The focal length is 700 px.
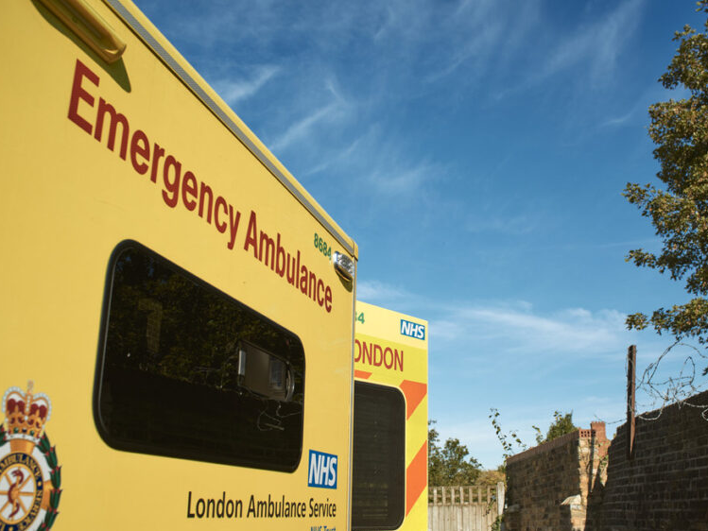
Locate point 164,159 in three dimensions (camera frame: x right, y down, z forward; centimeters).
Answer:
(-54, -30, 200)

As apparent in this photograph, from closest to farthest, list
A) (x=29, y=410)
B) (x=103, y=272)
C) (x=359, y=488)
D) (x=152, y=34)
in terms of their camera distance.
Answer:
(x=29, y=410) < (x=103, y=272) < (x=152, y=34) < (x=359, y=488)

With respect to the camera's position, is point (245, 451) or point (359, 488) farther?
point (359, 488)

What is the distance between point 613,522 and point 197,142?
27.4 ft

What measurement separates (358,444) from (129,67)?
2852 millimetres

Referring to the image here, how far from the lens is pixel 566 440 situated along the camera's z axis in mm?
10314

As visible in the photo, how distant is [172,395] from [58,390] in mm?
496

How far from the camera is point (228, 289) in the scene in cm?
229

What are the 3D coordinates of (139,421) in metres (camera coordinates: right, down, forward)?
(-0.55, 0.40, 1.79)

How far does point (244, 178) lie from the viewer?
8.20ft

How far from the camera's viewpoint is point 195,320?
2094mm

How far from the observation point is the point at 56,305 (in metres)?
1.51

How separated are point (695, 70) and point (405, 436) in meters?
13.9

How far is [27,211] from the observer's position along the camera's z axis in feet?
4.77

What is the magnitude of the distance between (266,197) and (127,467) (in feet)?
4.03

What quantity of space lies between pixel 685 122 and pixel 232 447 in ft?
48.0

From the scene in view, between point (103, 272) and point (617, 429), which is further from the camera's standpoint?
point (617, 429)

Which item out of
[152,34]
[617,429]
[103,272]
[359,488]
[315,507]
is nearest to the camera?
[103,272]

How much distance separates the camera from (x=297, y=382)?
111 inches

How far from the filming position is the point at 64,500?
148 centimetres

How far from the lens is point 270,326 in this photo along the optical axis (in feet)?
8.52

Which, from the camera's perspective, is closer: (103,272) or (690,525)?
(103,272)

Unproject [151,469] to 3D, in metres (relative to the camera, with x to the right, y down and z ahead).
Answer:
(-0.52, 0.53, 1.80)
